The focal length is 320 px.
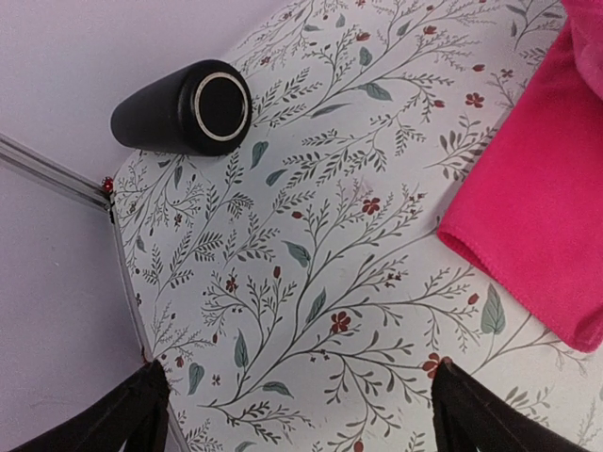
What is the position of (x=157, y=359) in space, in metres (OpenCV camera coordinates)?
(-0.147, 0.143, 0.291)

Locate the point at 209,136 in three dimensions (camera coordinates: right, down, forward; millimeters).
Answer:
(-83, -80, 283)

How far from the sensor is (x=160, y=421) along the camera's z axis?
84mm

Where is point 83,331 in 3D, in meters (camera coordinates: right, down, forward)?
(-0.257, 0.131, 0.309)

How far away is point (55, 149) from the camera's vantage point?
39.0cm

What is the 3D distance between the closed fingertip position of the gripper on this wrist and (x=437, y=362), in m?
0.133

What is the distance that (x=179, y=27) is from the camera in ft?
1.218

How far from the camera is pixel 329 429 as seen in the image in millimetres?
197

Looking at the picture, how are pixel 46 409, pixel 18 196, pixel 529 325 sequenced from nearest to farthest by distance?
pixel 529 325
pixel 46 409
pixel 18 196

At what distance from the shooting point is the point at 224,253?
293mm

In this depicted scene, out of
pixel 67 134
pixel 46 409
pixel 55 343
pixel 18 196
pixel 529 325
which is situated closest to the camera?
pixel 529 325

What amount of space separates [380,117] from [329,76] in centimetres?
8.3

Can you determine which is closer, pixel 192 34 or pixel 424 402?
pixel 424 402

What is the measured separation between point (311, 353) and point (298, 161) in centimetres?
16.5

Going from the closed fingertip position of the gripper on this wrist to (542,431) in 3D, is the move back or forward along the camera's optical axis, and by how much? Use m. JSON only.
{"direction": "back", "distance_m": 0.046}

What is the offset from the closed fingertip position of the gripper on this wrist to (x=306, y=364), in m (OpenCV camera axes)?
(0.005, 0.054, 0.129)

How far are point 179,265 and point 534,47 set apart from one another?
0.413 m

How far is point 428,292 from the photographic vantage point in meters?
0.201

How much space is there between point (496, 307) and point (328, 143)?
191mm

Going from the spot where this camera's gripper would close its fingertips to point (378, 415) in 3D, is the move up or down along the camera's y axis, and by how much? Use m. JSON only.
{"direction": "down", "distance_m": 0.080}

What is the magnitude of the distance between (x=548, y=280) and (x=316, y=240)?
17.5 centimetres

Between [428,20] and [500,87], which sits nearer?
[500,87]

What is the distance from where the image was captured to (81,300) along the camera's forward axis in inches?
13.19

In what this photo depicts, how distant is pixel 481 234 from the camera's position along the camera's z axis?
0.601ft

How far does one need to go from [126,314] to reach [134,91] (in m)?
0.320

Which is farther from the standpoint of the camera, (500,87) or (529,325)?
(500,87)

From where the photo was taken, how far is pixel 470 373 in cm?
17.0
